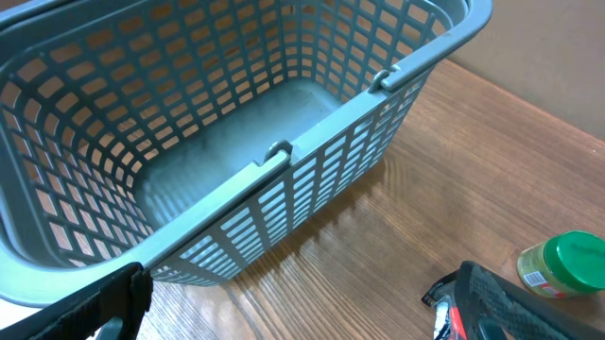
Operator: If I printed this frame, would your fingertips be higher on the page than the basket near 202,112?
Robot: No.
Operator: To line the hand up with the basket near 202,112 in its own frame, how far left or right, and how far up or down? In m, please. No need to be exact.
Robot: In the end effector's frame, pointing the fingers straight at the basket near 202,112 calls for a shift of 0.16 m to the left and 0.06 m down.
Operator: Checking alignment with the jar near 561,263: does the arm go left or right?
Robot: Right!
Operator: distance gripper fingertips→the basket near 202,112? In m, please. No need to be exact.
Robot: The fingertips are 0.44 m from the basket near 202,112.
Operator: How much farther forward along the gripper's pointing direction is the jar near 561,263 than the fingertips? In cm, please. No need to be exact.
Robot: Roughly 19 cm ahead of the tips.
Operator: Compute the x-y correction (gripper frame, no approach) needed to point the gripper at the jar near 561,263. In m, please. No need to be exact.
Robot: The in-plane displacement from the gripper axis to the jar near 561,263 amounts to 0.29 m to the right and 0.17 m down.
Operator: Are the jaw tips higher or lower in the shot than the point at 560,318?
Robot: In the shot, the jaw tips appear higher than the point at 560,318.
